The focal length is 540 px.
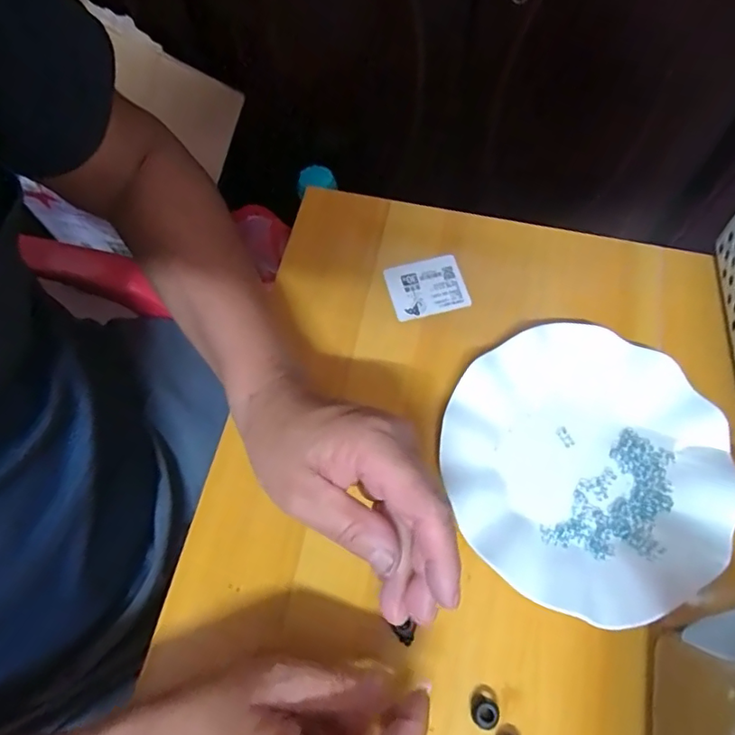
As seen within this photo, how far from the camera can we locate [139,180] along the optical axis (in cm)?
36.4

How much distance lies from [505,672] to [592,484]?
129mm

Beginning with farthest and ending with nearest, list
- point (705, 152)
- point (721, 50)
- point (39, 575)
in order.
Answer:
point (705, 152)
point (721, 50)
point (39, 575)

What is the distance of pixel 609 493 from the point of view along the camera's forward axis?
1.161ft

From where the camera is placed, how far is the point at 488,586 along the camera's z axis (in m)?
0.333

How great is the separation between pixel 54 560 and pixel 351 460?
0.191 metres

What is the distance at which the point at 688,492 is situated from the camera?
0.345 m

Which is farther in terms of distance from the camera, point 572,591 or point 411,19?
point 411,19

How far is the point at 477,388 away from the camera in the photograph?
0.373 metres

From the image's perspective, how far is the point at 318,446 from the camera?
10.41 inches

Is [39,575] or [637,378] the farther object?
[637,378]

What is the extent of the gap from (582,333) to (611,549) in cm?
14.4

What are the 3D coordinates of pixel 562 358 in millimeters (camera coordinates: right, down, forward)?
(137, -6, 379)

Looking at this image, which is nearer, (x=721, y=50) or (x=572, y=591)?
(x=572, y=591)

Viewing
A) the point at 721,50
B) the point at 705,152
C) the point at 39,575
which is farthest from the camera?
the point at 705,152

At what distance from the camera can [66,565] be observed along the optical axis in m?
0.314

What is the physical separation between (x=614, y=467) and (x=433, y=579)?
0.179 metres

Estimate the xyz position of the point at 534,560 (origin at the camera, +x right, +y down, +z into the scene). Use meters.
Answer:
(0.102, 0.119, 0.331)

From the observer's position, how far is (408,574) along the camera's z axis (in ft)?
0.900

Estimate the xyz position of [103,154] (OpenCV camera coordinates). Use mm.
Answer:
(-170, -137, 345)

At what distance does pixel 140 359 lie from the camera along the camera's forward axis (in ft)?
1.434

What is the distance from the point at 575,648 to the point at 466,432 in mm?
141

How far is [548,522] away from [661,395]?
0.119 m
